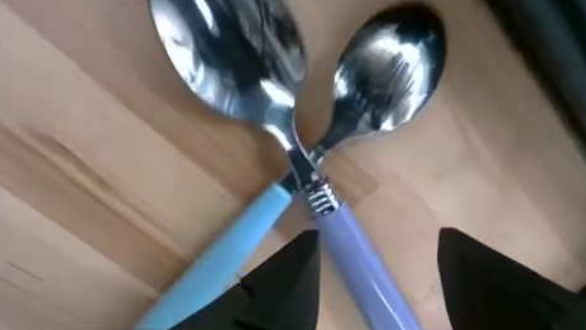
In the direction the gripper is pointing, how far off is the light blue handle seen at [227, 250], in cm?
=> Looks like 1.8cm.
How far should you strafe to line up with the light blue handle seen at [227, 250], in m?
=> Estimate: 0.047m left.
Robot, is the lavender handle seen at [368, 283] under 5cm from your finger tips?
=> Yes.
